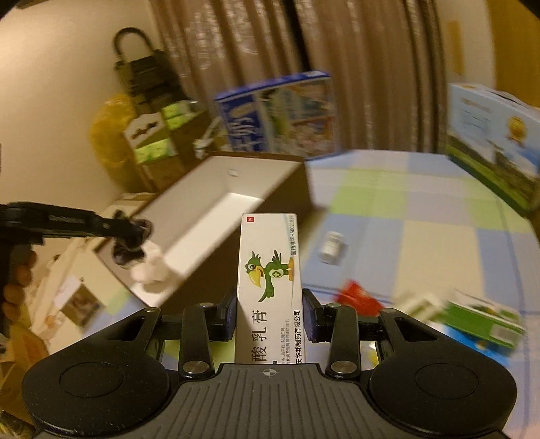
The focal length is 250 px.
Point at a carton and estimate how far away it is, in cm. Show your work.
Location: (269, 311)
Endpoints: (237, 288), (301, 288)
Size in the image = 301 - 237 = 64 px
Physical size: about 3.2 cm
Depth = focal length * physical size / size in the image = 250 * 3.2 / 64 = 12.5 cm
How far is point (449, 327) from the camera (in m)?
0.224
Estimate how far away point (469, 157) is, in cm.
42.2
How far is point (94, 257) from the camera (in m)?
1.098
